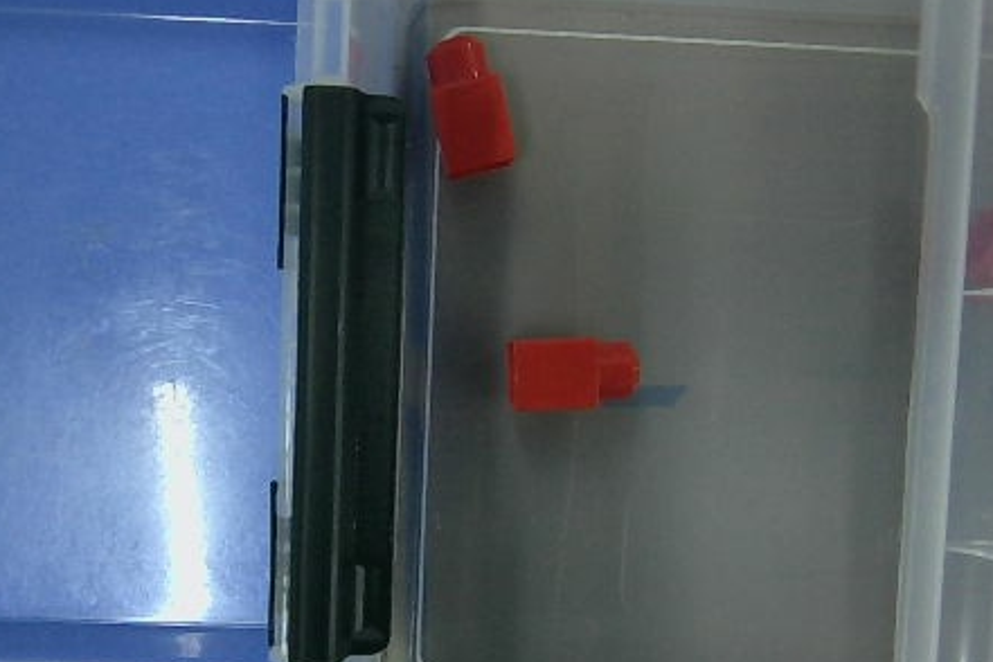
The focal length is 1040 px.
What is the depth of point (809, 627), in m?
0.51
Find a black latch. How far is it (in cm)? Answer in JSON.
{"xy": [347, 226], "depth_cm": 31.7}
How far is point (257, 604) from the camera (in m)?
0.50
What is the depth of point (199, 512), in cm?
49.6
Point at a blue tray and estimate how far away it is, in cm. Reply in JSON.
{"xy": [28, 127], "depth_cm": 47.9}
